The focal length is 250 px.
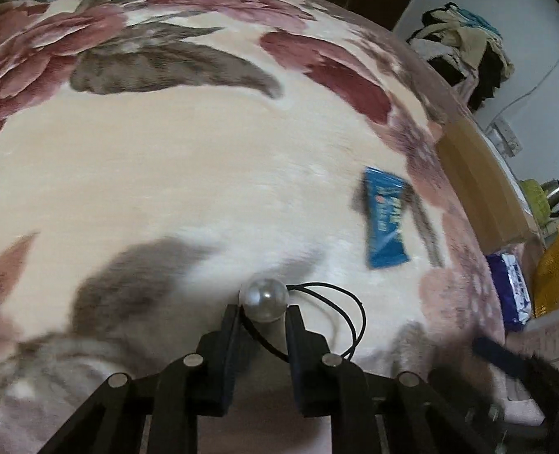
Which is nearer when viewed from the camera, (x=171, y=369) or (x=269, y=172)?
(x=171, y=369)

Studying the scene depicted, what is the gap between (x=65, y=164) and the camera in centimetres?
14.7

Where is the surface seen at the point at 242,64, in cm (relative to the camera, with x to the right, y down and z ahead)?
(-3.7, -17.7, 23.3)

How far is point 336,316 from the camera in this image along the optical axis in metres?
0.15

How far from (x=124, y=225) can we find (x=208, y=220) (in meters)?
0.05

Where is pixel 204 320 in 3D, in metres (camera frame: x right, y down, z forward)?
(-0.038, 0.047, 0.119)

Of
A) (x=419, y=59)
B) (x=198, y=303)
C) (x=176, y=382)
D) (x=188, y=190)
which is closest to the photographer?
(x=176, y=382)

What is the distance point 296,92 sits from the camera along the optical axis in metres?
0.22

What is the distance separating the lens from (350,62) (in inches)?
12.63

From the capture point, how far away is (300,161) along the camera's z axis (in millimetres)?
187

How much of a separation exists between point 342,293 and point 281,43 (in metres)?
0.36

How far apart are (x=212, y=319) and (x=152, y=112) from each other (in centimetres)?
18.0

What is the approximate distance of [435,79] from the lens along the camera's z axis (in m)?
0.48

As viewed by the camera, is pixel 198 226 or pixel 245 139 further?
pixel 245 139

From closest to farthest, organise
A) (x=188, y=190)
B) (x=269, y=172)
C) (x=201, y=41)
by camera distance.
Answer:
1. (x=188, y=190)
2. (x=269, y=172)
3. (x=201, y=41)

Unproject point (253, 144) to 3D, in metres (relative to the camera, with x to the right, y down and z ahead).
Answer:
(-0.019, -0.062, 0.182)

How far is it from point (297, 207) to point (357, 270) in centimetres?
6.0

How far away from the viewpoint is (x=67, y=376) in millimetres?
80

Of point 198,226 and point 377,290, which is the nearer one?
point 198,226

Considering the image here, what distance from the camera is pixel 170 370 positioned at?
0.226ft

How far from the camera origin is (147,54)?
0.23 m

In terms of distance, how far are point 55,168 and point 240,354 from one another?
20.3cm

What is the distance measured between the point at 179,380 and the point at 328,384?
49 millimetres
